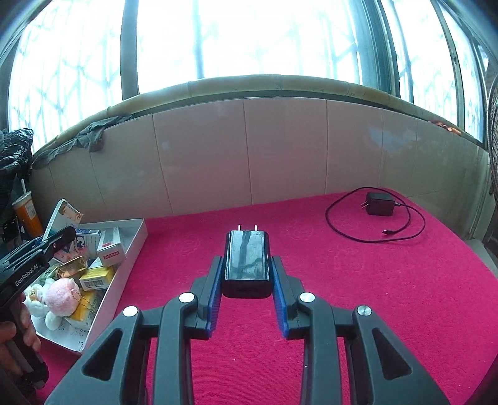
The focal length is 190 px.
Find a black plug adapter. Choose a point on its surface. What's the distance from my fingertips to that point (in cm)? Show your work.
Where the fingertips would meet: pixel (248, 263), depth ≈ 12.9 cm
Black plug adapter: pixel (247, 265), depth ≈ 10.8 cm
Forward = object depth − fingertip depth = 10.8 − 12.9 = -2.1 cm
Right of the fingertips ≈ 0.0 cm
Down from the fingertips ≈ -0.5 cm
Total distance = √(forward² + right² + down²) = √((-2.1)² + 0.0² + (-0.5)²) = 2.2 cm
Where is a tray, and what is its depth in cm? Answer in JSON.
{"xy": [137, 243], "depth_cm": 32.3}
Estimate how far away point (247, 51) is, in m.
0.476
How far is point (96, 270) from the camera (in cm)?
21.9
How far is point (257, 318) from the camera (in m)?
0.210
